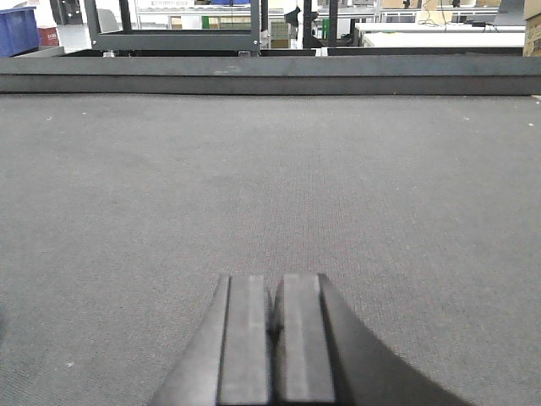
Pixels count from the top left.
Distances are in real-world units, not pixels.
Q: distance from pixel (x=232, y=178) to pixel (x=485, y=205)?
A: Roughly 11.6 in.
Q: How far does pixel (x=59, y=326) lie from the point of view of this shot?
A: 12.0 in.
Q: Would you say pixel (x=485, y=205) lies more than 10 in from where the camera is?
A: Yes.
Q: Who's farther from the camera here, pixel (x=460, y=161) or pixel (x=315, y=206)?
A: Farther: pixel (x=460, y=161)
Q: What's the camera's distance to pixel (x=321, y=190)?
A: Around 19.8 in.
